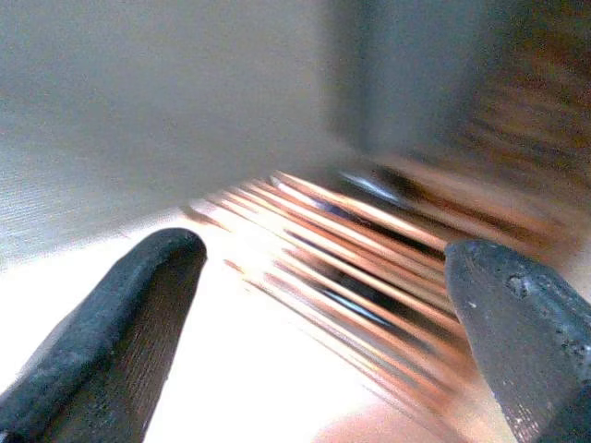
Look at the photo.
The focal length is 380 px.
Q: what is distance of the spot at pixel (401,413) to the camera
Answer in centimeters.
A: Maybe 76 centimeters.
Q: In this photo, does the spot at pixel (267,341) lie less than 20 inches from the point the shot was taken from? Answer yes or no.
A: No
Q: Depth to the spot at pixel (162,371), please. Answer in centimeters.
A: Somewhere near 8 centimeters.
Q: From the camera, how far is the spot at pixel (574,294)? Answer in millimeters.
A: I'd say 70 millimeters.
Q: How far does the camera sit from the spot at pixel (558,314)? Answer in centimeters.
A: It's about 6 centimeters away.
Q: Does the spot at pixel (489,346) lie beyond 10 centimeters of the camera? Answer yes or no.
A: No
